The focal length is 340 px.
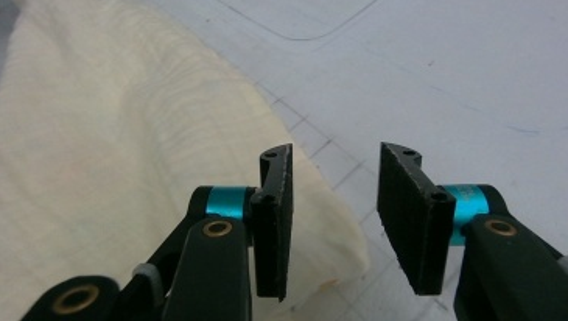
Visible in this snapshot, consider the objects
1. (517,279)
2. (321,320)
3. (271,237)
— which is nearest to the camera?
(517,279)

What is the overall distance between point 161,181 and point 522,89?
18.3 cm

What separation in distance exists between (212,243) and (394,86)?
0.142 metres

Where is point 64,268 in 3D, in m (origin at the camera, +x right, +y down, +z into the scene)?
(-0.098, 0.048, 0.156)

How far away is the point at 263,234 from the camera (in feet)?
0.244

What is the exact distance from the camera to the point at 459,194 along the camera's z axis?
76 millimetres

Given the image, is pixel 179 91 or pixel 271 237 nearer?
pixel 271 237

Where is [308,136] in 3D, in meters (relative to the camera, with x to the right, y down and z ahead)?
(0.013, -0.012, 0.168)

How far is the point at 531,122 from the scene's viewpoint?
0.491ft

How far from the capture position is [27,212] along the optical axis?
17.3 cm

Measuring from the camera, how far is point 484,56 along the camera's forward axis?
0.569ft

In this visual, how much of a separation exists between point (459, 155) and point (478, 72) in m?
0.052

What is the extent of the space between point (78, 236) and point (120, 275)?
0.040 meters

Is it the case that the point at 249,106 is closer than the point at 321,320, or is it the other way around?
the point at 321,320

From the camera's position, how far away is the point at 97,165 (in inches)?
7.21

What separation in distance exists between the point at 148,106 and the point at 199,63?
38 millimetres

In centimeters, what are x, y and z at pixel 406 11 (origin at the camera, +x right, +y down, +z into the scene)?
(7.5, -9.1, 20.1)

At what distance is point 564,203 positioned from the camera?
12.9cm

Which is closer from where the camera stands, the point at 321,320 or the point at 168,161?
the point at 321,320

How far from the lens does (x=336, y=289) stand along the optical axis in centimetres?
13.0

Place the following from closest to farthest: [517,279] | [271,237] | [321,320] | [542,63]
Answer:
[517,279] < [271,237] < [321,320] < [542,63]

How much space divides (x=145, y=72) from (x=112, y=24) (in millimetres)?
54

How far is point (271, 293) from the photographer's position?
0.257 feet
